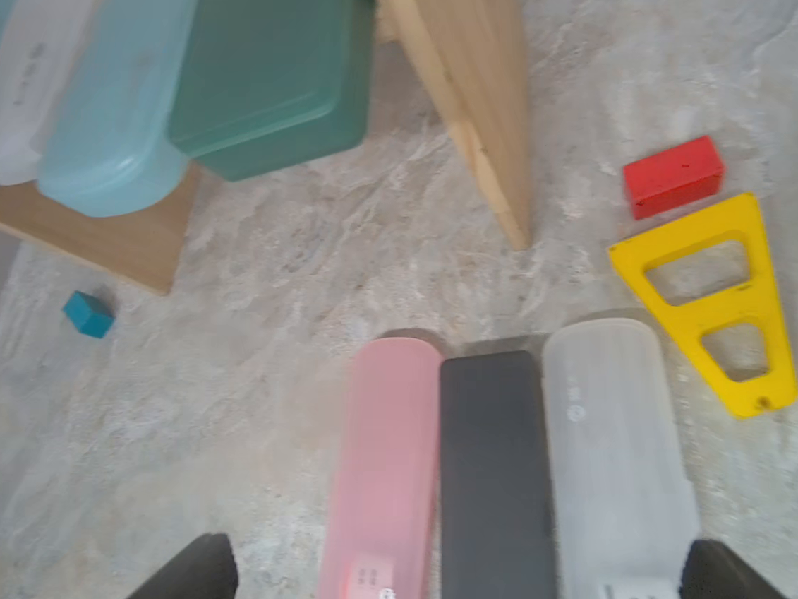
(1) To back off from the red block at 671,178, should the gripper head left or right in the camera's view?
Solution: left
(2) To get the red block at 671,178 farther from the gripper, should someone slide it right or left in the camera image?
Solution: right
